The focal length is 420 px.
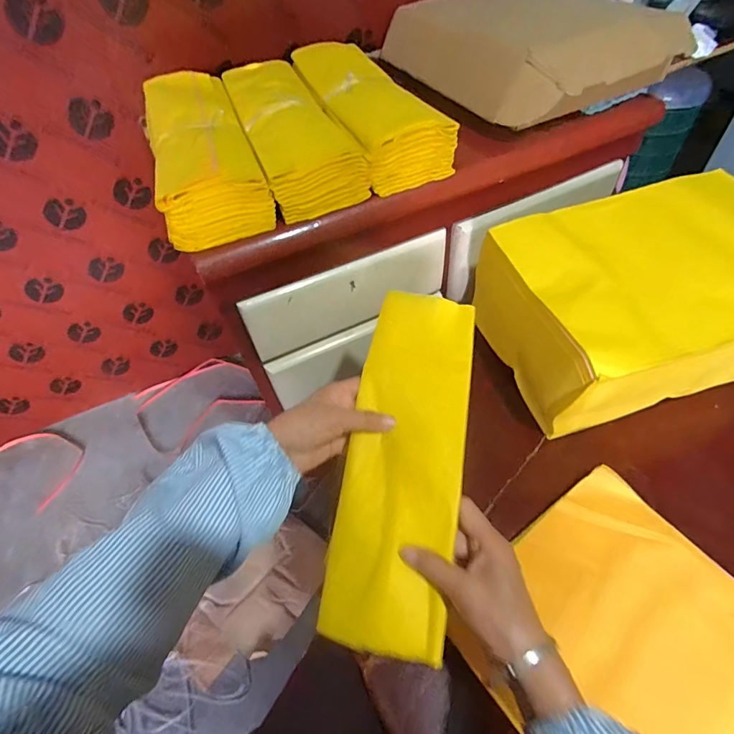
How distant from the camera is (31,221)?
0.839m

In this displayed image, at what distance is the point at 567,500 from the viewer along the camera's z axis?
1.647ft

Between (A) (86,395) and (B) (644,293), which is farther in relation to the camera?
(A) (86,395)

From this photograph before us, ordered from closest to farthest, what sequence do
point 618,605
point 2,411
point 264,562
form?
1. point 618,605
2. point 264,562
3. point 2,411

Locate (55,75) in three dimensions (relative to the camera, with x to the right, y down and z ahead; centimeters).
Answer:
(-52.5, -49.1, 71.7)

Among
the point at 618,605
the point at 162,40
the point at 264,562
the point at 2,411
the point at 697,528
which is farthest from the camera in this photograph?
the point at 2,411

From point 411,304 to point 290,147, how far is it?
23.2cm

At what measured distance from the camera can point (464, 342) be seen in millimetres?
475

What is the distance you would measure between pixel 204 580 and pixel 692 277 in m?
0.568

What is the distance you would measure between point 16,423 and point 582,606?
143.3cm

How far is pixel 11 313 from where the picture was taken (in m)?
0.985

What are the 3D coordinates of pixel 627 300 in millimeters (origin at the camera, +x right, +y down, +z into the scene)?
(288, -73, 470)

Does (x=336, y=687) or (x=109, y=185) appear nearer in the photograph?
(x=336, y=687)

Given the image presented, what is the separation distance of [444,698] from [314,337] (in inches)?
19.51

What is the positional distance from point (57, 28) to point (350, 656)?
3.259 feet

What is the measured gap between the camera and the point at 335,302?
66.1cm

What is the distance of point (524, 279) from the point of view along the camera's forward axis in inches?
20.84

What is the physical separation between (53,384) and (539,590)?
1281mm

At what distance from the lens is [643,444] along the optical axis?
0.574 m

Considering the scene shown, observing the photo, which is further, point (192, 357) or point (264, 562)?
point (192, 357)

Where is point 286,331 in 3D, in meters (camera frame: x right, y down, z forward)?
(-0.126, -0.055, 0.660)

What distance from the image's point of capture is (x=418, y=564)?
14.22 inches

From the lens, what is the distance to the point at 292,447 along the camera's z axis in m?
0.398
